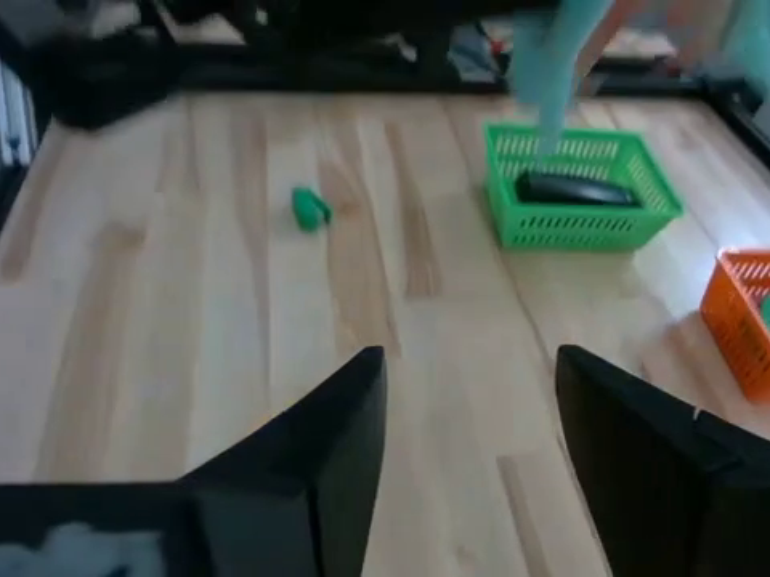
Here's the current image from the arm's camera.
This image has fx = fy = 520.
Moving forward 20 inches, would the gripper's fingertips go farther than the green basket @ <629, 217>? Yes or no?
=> yes
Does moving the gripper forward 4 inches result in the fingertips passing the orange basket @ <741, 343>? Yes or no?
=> no
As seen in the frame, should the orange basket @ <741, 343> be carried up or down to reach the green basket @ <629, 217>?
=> up
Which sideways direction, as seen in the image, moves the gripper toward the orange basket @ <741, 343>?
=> right
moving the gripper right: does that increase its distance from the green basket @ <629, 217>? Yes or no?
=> no
